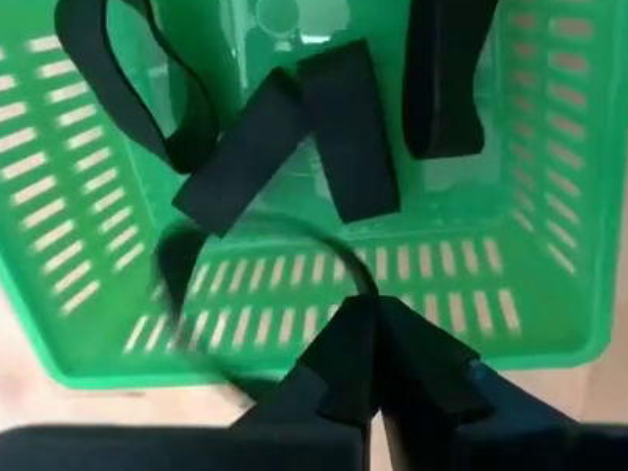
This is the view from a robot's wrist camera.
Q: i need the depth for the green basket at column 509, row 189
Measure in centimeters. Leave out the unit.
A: 15.5
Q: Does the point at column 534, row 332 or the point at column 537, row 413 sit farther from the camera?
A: point at column 534, row 332
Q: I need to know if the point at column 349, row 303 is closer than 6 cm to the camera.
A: Nope
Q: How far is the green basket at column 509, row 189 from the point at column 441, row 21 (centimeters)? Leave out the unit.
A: 5.9
